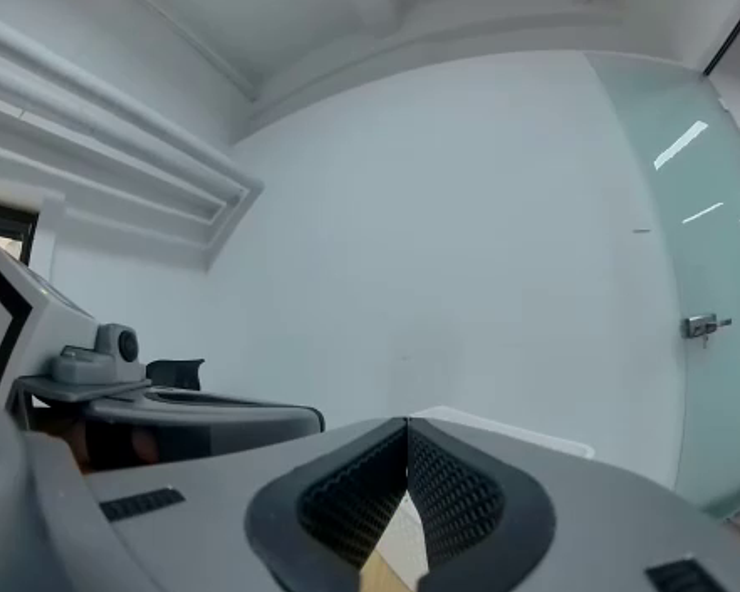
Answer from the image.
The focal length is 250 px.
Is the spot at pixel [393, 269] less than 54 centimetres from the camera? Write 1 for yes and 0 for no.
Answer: 0
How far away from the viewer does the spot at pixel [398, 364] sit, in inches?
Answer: The depth is 40.1 inches.
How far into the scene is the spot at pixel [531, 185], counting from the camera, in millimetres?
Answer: About 857 millimetres.
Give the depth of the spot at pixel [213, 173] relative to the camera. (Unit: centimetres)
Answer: It's about 124.9 centimetres away.
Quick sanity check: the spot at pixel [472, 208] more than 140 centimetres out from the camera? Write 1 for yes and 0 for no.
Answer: 0
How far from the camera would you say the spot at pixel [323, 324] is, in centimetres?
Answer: It's roughly 117.2 centimetres from the lens.
